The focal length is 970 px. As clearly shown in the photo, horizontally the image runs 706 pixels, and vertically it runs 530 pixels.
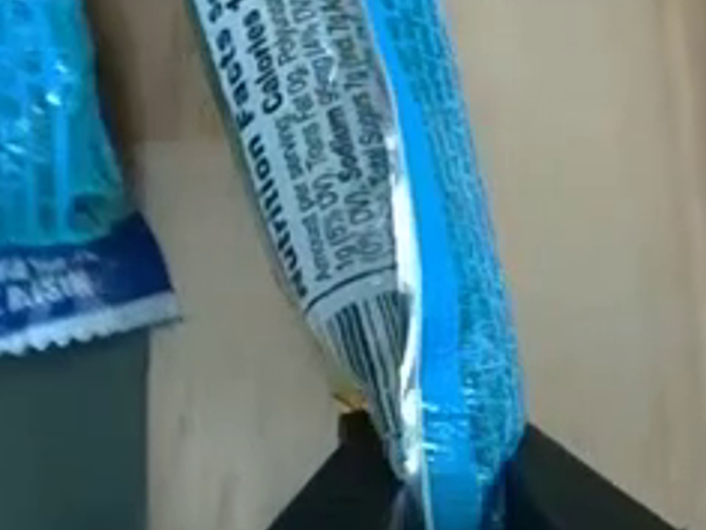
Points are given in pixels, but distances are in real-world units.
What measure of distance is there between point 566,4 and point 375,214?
0.165 ft

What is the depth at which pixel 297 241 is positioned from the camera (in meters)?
0.094

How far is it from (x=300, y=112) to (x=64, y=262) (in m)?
0.037

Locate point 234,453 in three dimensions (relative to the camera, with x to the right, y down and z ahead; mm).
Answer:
(-14, 23, 118)

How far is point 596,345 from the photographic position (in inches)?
4.61

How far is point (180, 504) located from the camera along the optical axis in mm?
118

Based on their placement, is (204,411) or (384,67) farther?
(204,411)

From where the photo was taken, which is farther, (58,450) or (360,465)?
(58,450)

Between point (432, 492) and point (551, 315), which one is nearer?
point (432, 492)

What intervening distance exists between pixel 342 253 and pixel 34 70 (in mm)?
44

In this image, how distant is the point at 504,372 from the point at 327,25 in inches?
1.46

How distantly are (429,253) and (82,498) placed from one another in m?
0.057

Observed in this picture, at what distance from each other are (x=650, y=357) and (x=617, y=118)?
1.18 inches

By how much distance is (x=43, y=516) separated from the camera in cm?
11.8

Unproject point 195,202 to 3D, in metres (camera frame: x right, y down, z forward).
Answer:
(-0.020, -0.008, 0.124)

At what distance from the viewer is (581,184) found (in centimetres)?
12.1

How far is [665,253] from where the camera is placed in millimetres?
118

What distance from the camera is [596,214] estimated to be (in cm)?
12.0

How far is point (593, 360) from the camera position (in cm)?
11.7

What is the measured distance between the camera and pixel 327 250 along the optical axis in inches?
3.65

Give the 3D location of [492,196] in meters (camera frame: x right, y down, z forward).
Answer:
(0.017, -0.008, 0.121)
